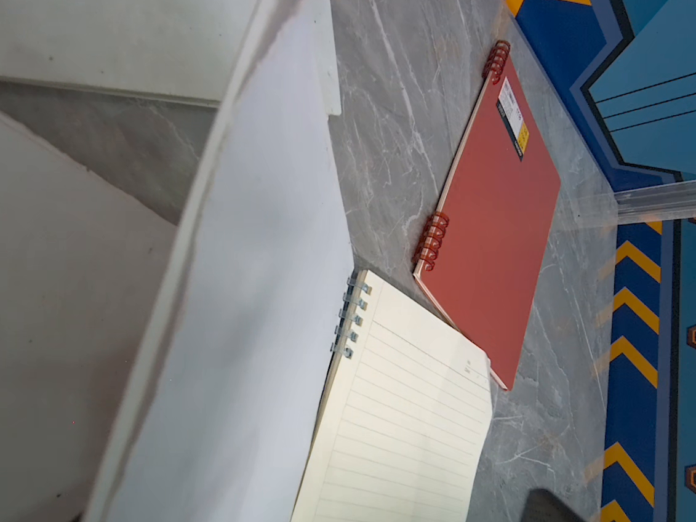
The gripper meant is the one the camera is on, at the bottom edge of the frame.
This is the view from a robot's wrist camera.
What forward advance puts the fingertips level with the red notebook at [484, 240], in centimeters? 28.4
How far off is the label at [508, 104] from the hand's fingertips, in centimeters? 41.9
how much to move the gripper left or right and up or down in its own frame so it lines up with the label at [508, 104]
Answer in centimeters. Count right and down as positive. +17.8, -4.8
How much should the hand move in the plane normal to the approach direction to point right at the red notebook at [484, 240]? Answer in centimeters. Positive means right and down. +13.9, +5.0
